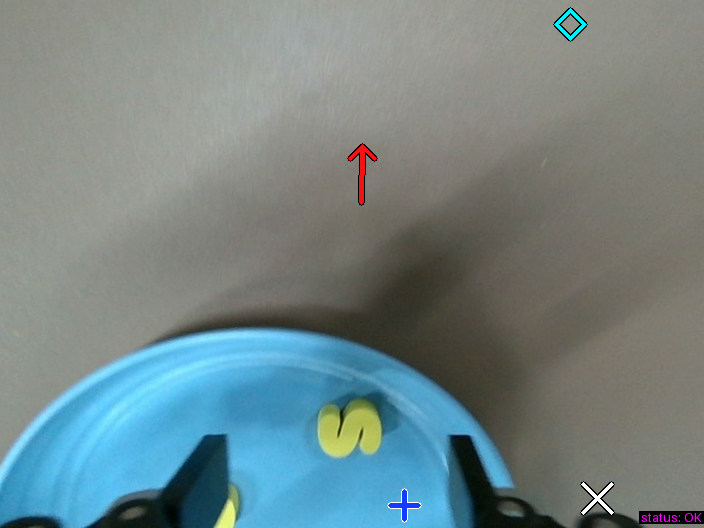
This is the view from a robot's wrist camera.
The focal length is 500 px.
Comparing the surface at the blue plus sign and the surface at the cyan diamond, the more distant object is the surface at the blue plus sign.
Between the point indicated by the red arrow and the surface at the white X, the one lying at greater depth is the surface at the white X.
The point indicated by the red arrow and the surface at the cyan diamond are 8.4 cm apart.
